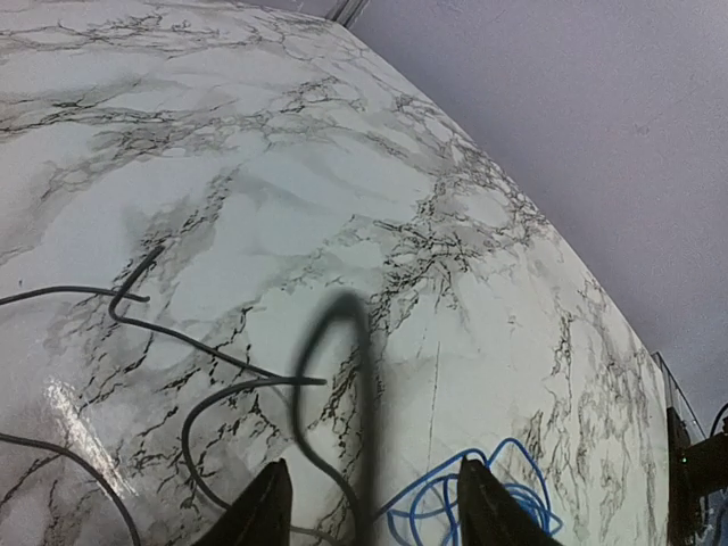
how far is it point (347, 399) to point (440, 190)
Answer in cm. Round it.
21 centimeters

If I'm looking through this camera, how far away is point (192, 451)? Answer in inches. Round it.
4 inches

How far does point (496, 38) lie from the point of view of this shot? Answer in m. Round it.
0.43 meters

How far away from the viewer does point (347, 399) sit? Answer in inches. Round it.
6 inches

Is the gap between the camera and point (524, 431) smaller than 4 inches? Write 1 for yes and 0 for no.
0

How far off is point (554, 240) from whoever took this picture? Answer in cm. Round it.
41 centimeters

